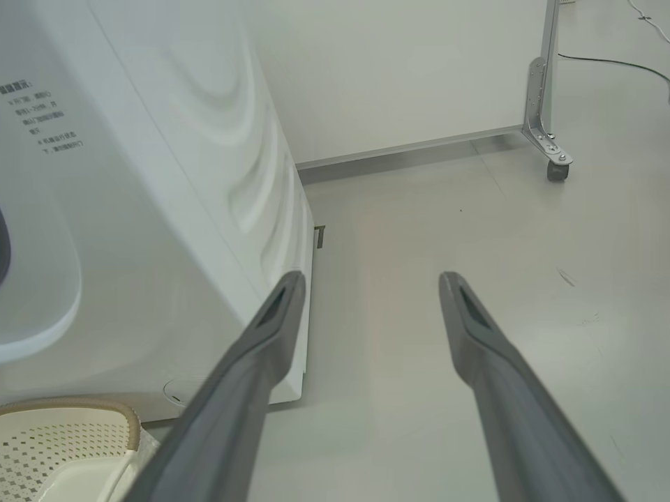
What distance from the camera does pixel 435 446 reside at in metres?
0.394

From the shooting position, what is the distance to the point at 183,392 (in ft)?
1.372

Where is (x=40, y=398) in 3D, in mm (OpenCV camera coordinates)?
(-342, 172, 406)

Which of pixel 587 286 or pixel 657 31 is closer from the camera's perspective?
pixel 587 286

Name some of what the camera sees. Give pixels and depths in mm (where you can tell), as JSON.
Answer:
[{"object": "floor cable", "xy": [645, 69]}, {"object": "caster", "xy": [558, 170], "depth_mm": 669}]

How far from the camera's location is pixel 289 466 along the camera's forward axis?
1.366ft

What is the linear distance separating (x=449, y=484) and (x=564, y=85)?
3.863 ft

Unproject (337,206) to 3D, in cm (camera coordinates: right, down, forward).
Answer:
(0.8, -10.5, 79.9)

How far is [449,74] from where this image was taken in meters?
0.688

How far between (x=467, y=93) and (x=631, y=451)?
0.677 meters

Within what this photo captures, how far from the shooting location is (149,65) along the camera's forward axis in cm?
24.6

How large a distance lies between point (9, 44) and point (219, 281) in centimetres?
19.4

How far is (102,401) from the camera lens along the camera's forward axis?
376mm

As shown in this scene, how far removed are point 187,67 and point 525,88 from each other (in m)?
0.704

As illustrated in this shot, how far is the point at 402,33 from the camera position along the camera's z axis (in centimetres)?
63.6

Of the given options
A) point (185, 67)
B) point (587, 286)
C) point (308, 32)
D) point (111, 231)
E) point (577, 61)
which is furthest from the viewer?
point (577, 61)

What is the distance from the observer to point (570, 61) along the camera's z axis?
114.5cm

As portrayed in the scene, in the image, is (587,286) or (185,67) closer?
(185,67)
